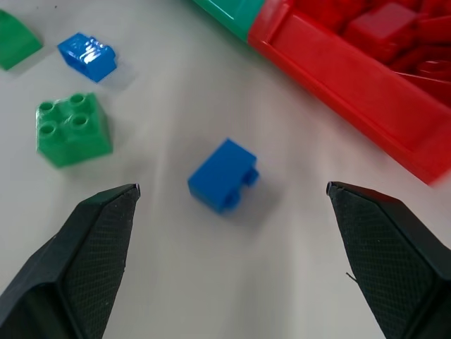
How far does the small blue brick @ 216,183 extend at its longest (mm)?
Answer:
33
i need the depth for the small blue brick @ 216,183
Report lengths in mm.
Answer:
133
Give your best guess for how wide the green block @ 72,134 is. Report lengths in mm.
Answer:
38
Is the small blue brick @ 216,183's width under 9.1 millimeters? Reply YES or NO.
Answer:
NO
